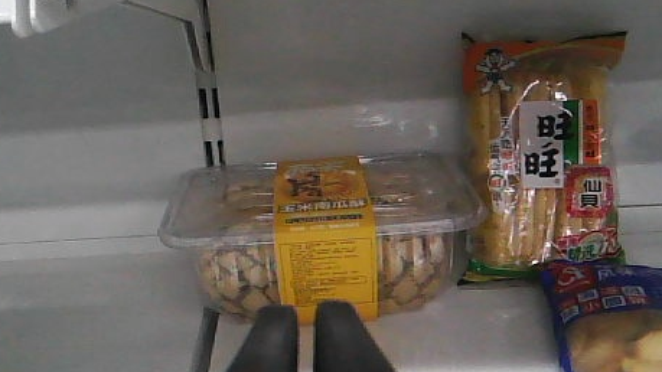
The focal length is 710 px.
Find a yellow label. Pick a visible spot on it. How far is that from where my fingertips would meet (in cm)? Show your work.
Where the fingertips would meet: at (304, 358), depth ≈ 12.0 cm
Yellow label: at (323, 234), depth ≈ 49.9 cm
Forward = object depth − fingertip depth = 49.9 − 12.0 = 37.9 cm
Right of the fingertips ≈ 1.4 cm
Down from the fingertips ≈ 0.7 cm
Straight-line distance = √(forward² + right² + down²) = √(37.9² + 1.4² + 0.7²) = 37.9 cm
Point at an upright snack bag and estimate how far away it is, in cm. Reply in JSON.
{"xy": [547, 152], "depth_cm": 57.0}
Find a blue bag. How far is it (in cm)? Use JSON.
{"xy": [655, 353], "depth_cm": 42.5}
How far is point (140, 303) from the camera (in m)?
0.603
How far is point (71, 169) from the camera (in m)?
0.655
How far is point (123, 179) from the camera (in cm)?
65.8
